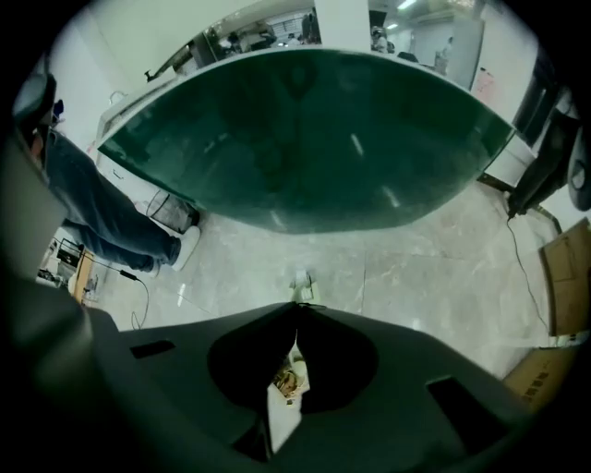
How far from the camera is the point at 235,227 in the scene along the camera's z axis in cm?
69.8

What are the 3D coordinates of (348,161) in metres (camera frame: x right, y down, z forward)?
(0.085, -0.121, 0.205)

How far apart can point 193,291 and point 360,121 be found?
0.874m

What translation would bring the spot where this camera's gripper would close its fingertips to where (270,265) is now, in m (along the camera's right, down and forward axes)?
(-0.105, 0.076, 0.463)

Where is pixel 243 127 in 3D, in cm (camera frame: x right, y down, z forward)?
(-6.9, -13.8, 14.8)

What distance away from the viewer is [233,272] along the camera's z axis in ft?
1.939

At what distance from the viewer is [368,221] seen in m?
0.442

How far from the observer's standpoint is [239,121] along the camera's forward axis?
0.139m

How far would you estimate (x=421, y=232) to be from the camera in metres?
0.487

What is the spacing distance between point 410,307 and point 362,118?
581 millimetres

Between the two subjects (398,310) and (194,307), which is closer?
(398,310)

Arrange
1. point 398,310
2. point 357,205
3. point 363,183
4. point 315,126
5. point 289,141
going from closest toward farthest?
point 315,126 < point 289,141 < point 363,183 < point 357,205 < point 398,310

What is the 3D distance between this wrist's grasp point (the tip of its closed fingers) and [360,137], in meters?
0.219

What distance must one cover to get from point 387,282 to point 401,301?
89mm

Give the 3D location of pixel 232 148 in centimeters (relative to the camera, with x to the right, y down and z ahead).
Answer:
(-9.6, -12.9, 17.7)

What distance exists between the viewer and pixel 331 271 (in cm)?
50.9

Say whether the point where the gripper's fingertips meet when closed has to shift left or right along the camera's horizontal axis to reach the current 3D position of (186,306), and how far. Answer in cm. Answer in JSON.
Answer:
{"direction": "left", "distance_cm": 56.7}

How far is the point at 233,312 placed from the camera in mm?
512

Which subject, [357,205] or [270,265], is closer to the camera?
[357,205]

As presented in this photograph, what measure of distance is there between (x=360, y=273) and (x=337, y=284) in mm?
95

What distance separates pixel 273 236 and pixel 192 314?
0.569 m

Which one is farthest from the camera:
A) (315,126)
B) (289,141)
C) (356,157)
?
(356,157)

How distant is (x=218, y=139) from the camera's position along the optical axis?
0.521 feet

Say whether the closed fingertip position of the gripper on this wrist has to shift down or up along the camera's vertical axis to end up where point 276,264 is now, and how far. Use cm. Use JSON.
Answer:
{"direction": "down", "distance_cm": 7.0}

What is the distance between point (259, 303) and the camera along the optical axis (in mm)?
509

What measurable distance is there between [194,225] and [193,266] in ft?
0.904
